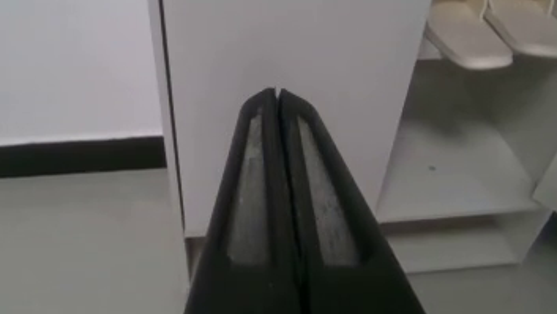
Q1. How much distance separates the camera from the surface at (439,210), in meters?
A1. around 0.634 meters

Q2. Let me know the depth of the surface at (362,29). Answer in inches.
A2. around 16.8 inches

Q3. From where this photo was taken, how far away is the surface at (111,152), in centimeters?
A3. around 74.5 centimeters

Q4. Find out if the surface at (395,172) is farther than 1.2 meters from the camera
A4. no

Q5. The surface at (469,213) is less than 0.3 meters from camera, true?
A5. no

